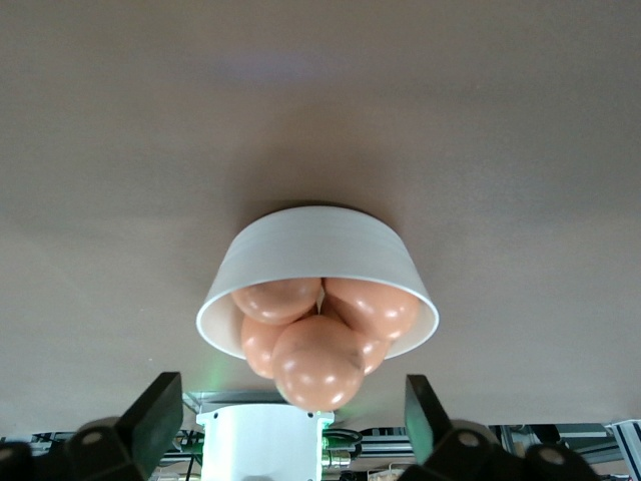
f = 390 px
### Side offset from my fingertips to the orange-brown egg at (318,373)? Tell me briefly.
That's 9mm to the right.

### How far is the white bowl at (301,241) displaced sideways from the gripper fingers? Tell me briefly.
Maybe 2mm to the right.

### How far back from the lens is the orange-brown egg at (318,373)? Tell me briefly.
160mm or so.

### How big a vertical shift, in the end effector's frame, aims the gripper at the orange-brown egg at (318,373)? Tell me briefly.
Target offset 6mm up.

